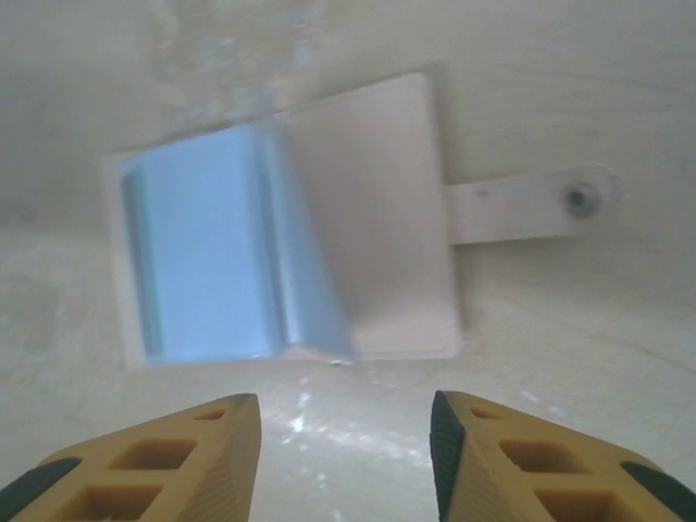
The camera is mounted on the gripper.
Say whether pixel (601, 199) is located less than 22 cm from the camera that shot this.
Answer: Yes
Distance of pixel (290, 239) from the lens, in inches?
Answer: I'd estimate 7.3 in.
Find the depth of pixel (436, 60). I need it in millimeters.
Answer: 166 mm.
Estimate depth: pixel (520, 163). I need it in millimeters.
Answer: 157 mm, roughly.
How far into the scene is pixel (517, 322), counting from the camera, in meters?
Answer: It's 0.160 m away.
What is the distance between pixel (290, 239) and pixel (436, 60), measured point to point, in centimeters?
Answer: Approximately 9.3 cm.
